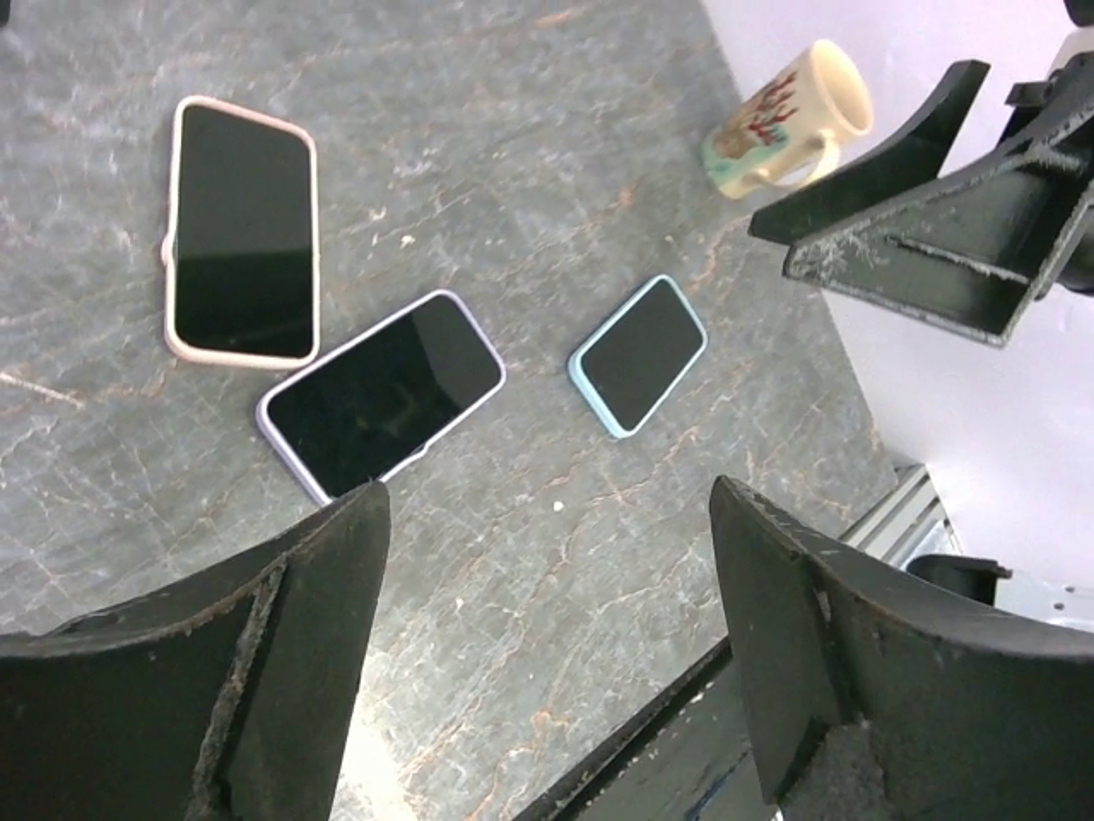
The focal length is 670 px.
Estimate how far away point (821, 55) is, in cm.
59.2
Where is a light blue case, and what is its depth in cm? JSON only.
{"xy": [575, 368], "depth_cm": 48.6}
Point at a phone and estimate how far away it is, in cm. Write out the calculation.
Position in the image: (241, 243)
Edges: (166, 232), (317, 232)
Apparent size = 317 - 166 = 151 px
True size ≈ 7.8 cm
Depth = focal length × true size / apparent size = 670 × 7.8 / 151 = 34.6 cm
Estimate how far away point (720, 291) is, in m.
0.639
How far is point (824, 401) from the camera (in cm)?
70.2
